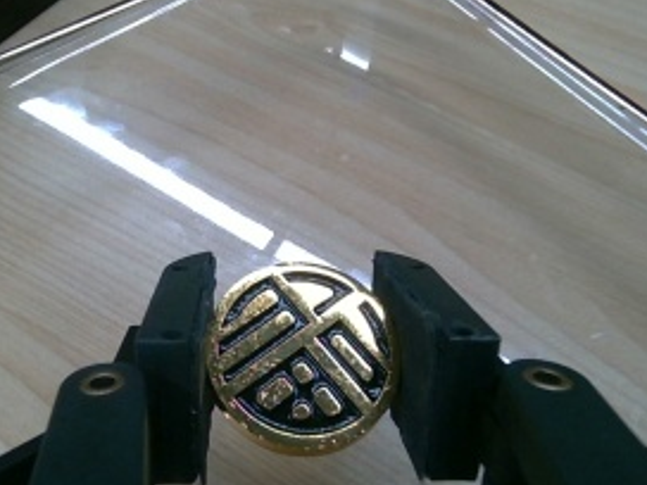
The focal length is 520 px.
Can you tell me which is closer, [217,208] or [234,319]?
[234,319]

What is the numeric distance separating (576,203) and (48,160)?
0.583 feet

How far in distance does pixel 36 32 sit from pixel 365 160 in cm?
14.4

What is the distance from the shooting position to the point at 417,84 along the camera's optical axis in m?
0.206

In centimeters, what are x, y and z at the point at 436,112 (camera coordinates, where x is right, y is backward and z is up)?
(4.1, -19.9, 4.8)

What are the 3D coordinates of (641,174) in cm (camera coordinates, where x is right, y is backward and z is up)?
(10.8, -19.4, 2.3)

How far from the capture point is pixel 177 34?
20.7cm

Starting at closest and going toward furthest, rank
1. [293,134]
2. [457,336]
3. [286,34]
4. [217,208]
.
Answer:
[457,336] → [217,208] → [293,134] → [286,34]

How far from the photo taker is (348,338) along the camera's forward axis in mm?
88

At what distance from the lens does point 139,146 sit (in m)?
0.174

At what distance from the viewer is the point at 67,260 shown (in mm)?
148

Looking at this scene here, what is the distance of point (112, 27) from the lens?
8.09 inches

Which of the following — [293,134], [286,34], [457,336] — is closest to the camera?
[457,336]

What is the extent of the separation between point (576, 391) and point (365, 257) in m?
0.096

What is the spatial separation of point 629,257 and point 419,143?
7.4 cm

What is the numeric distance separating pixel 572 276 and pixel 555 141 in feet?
0.182

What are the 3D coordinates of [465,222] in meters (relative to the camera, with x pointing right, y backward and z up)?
(0.044, -0.173, 0.006)

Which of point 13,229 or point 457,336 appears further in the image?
point 13,229

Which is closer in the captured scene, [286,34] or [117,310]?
[117,310]

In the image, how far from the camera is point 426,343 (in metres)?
0.077

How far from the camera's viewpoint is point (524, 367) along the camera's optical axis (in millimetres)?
74

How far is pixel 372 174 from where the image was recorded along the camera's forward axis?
0.180 m

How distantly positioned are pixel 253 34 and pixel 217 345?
0.163 m
